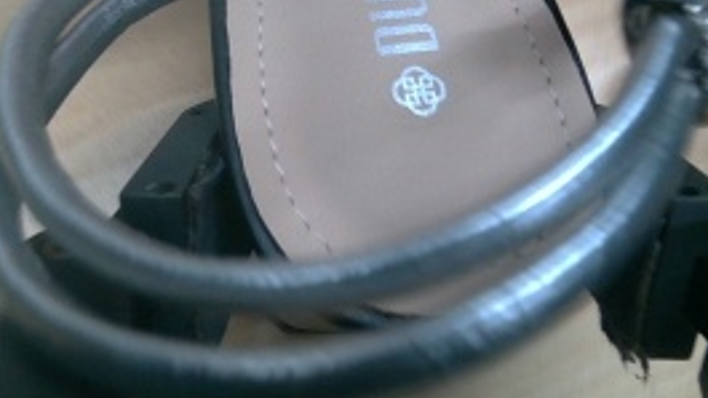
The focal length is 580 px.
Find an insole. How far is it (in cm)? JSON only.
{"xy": [407, 89], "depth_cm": 7.7}
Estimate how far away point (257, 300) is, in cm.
6.0
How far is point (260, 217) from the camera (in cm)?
7.2
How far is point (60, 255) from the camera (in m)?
0.070
